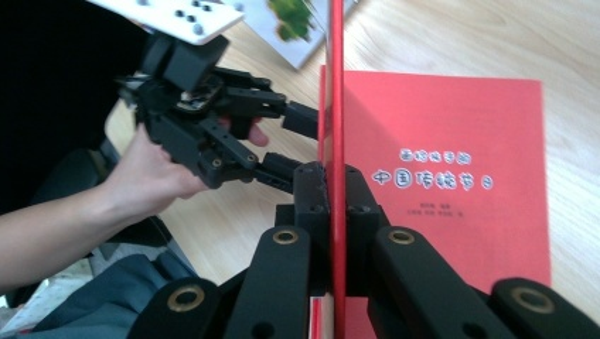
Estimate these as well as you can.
Query: Tell me the distance from the camera to the spot at (351,23). Answer in meters.
Result: 0.340 metres
Query: I need the actual distance from the spot at (351,23) to the spot at (340,205), not the on-screen one. Answer in meters.
Result: 0.322 metres
Query: Give me the range from the camera to the spot at (589,192). Answer in meters.
Result: 0.231 metres
Query: Estimate the camera's range to the spot at (197,201). Answer in meters.
Result: 0.398 metres
Query: Please report the distance between the lens and the spot at (183,68). Answer in meters.
Result: 0.194 metres
